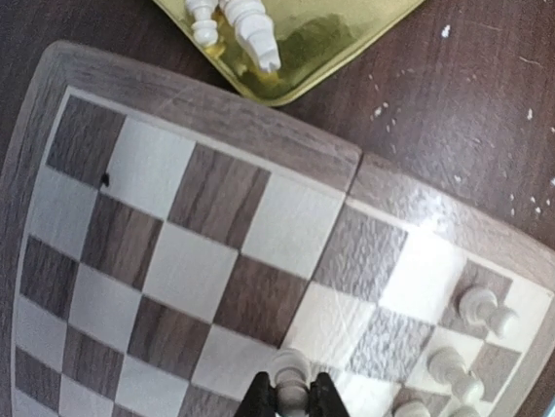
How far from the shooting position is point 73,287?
0.383 ft

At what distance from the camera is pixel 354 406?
12.1cm

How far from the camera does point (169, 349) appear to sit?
119mm

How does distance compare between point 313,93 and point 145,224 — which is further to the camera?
point 313,93

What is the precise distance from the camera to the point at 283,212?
0.116m

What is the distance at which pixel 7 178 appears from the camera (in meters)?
0.112

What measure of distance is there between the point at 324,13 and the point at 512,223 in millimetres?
142

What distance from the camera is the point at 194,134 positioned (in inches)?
4.45

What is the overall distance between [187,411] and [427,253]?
12.1 centimetres

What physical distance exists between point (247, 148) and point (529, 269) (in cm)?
13.4

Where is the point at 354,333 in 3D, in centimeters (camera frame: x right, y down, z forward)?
(3.0, 4.9, 11.9)

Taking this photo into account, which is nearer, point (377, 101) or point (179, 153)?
point (179, 153)

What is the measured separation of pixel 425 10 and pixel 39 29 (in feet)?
0.703

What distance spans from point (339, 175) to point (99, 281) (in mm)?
102

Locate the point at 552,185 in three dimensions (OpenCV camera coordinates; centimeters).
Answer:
(15.4, -1.4, 13.9)

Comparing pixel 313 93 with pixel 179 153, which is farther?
pixel 313 93

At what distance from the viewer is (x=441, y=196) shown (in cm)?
11.5

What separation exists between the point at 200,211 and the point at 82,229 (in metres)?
0.051

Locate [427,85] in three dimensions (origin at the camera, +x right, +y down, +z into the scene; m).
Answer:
(0.071, -0.059, 0.138)

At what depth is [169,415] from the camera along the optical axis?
0.122m

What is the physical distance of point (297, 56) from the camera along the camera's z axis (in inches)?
5.36
